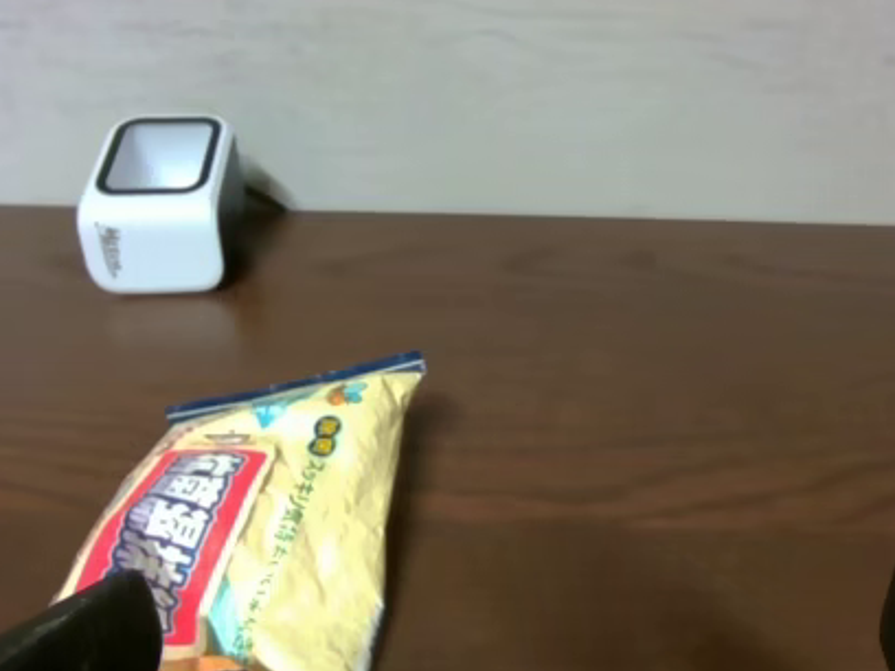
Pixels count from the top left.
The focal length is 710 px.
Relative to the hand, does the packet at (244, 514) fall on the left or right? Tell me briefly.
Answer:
left
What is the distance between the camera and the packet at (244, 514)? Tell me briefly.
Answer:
Approximately 9.7 inches.
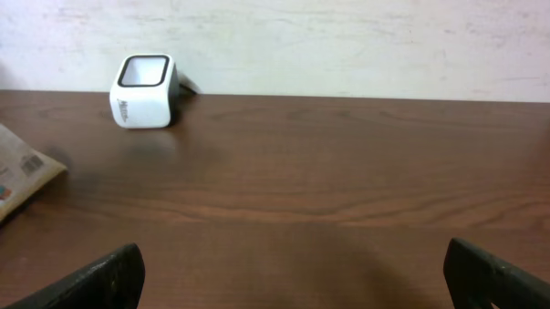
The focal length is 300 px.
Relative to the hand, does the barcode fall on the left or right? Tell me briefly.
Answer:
left
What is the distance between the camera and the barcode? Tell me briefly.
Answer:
Approximately 13.4 inches.
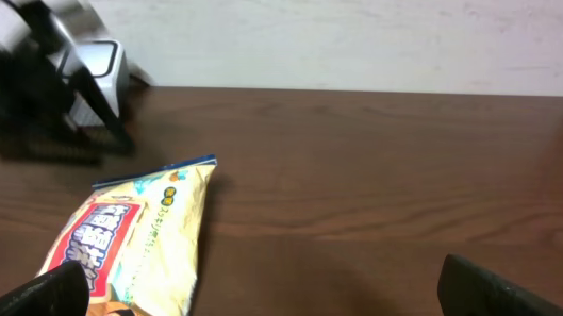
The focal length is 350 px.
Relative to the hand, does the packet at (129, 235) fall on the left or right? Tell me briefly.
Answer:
left
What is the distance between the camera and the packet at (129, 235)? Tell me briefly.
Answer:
Approximately 9.7 inches.
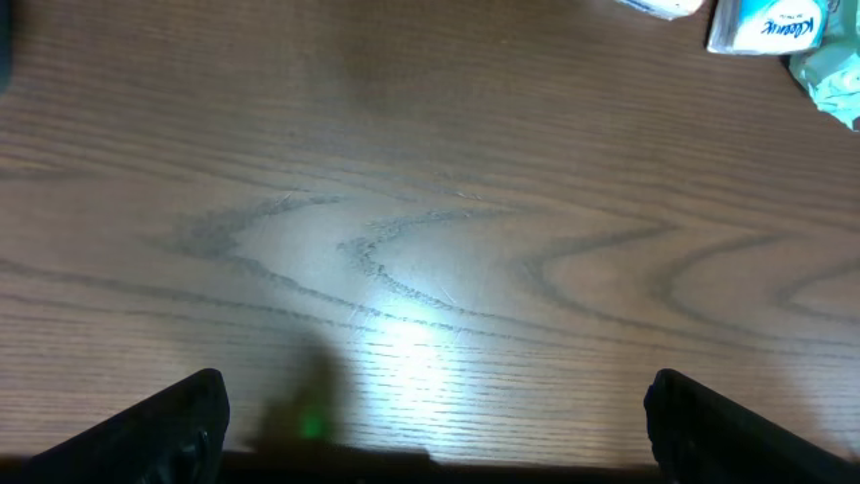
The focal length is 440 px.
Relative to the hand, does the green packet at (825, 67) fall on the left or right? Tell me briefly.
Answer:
right
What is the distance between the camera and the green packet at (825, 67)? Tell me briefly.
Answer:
Approximately 9.2 inches.
